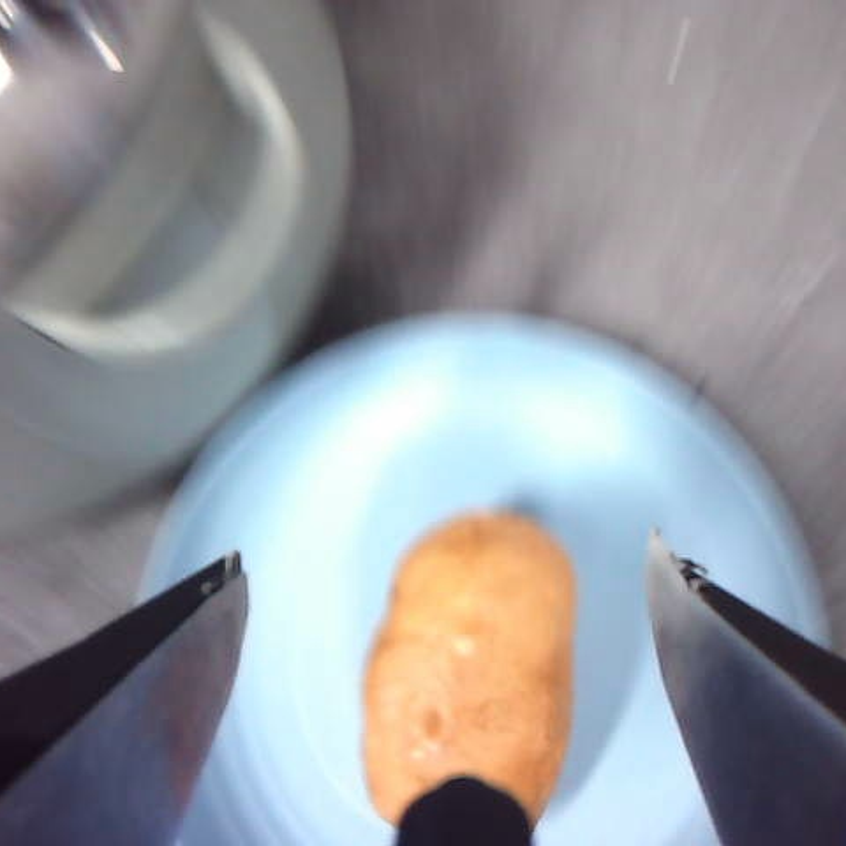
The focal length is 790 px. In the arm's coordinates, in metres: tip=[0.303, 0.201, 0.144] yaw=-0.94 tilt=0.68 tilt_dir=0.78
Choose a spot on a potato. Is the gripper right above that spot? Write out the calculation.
Potato: at (469, 670)
Spot straight below the gripper: (480, 606)
Offset right in the picture ≈ -0.003 m
Offset up in the picture ≈ -0.016 m
Picture right, in the arm's axes = (cos(yaw), sin(yaw)) = (cos(-0.94), sin(-0.94)) = (0.590, -0.808)
Picture up, in the arm's axes = (-sin(yaw), cos(yaw)) = (0.808, 0.590)
Move = offset right × picture right + offset up × picture up = -0.003 × (0.590, -0.808) + (-0.016) × (0.808, 0.590) = (-0.015, -0.007) m
Goal = tip + move = (0.303, 0.201) + (-0.015, -0.007) = (0.288, 0.194) m
Distance to move = √((-0.015)² + (-0.007)²) = 0.017 m
Lined up (within 0.02 m)? 0.017 < 0.02, so yes
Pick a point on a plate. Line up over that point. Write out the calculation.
Plate: at (420, 422)
Spot straight below the gripper: (480, 606)
Offset right in the picture ≈ -0.024 m
Offset up in the picture ≈ 0.063 m
Picture right, in the arm's axes = (cos(yaw), sin(yaw)) = (cos(-0.94), sin(-0.94)) = (0.590, -0.808)
Picture up, in the arm's axes = (-sin(yaw), cos(yaw)) = (0.808, 0.590)
Move = offset right × picture right + offset up × picture up = -0.024 × (0.590, -0.808) + 0.063 × (0.808, 0.590) = (0.037, 0.057) m
Goal = tip + move = (0.303, 0.201) + (0.037, 0.057) = (0.340, 0.258) m
Distance to move = √(0.037² + 0.057²) = 0.068 m
Lined up before moving (within 0.02 m)? 0.068 ≥ 0.02, so no
